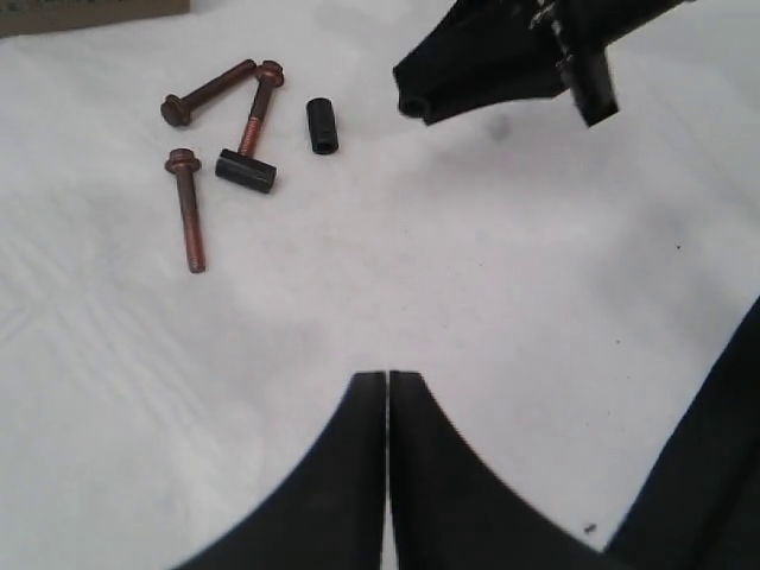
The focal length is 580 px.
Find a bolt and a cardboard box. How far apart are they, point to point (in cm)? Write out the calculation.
Bolt: pixel (183, 165), depth ≈ 34.4 cm
Cardboard box: pixel (36, 23), depth ≈ 35.8 cm
Offset in the image plane ≈ 12.8 cm
Depth offset = 35.8 - 34.4 = 1.4 cm
Straight-line distance = √(offset in the image plane² + depth offset²) = √(12.8² + 1.4²) = 12.9 cm
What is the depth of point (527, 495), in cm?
33.6
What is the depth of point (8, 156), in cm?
32.8
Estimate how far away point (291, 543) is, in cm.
6.3
